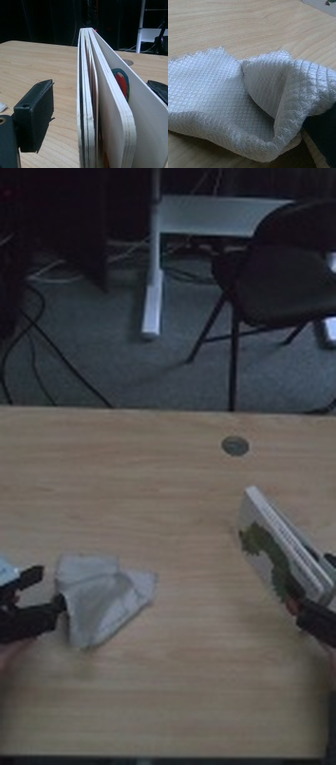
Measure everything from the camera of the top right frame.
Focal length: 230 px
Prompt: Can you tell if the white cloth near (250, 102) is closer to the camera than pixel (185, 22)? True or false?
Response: true

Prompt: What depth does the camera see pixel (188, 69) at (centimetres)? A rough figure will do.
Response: 18 cm

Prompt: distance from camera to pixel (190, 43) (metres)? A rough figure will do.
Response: 0.21 m

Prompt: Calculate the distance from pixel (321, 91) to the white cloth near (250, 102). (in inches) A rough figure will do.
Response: 3 in

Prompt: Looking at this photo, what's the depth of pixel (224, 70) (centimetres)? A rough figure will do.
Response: 19 cm

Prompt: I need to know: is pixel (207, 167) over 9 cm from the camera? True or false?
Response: true

